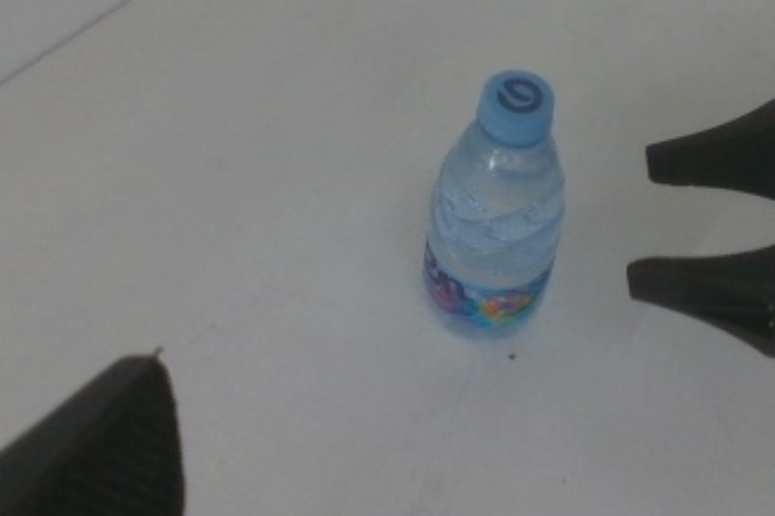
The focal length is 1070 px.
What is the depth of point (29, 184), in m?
0.62
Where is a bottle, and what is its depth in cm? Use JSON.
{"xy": [498, 210], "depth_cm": 47.8}
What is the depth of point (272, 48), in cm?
69.0
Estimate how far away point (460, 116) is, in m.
0.66
